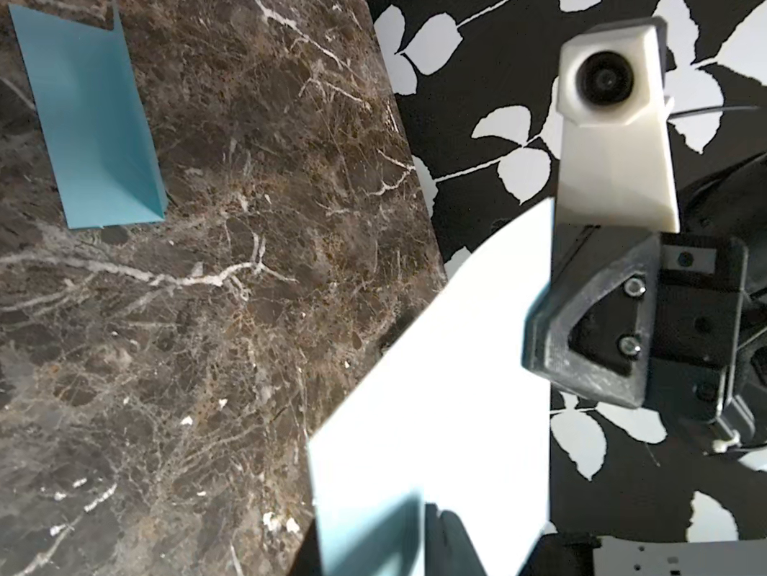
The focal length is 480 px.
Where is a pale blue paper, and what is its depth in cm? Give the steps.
Pixel: (77, 60)
Opposite edges: (66, 19), (120, 224)
Apparent span = √((120 − 66)² + (224 − 19)²) = 212 px
Physical span ≈ 11.8 cm
Depth = focal length × physical span ÷ apparent span = 480 × 11.8 ÷ 212 = 26.7 cm
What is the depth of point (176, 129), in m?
0.341
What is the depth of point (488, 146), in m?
0.772
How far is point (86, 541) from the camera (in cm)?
22.8
